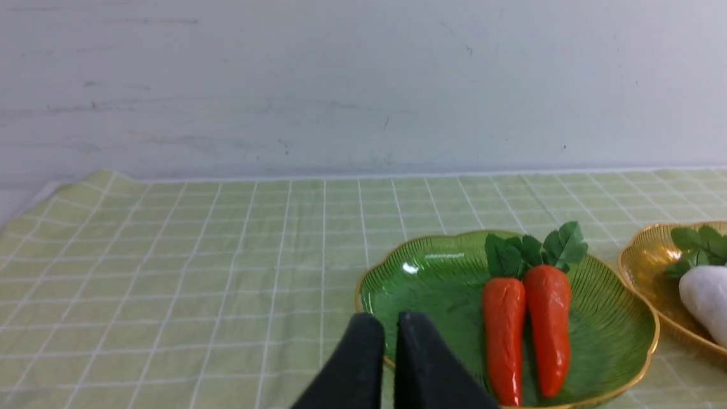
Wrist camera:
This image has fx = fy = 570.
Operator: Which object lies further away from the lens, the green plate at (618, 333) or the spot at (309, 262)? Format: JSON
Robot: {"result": "spot at (309, 262)"}
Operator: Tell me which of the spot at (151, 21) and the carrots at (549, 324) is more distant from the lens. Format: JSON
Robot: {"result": "spot at (151, 21)"}
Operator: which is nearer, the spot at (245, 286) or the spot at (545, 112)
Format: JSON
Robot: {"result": "spot at (245, 286)"}
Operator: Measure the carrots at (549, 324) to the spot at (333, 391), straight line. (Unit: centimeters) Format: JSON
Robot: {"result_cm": 41.5}
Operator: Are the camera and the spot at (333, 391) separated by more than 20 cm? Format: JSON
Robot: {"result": false}
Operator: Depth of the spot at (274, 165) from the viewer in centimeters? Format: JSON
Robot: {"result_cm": 82.4}
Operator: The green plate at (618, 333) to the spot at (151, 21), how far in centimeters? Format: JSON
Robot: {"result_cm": 62.2}
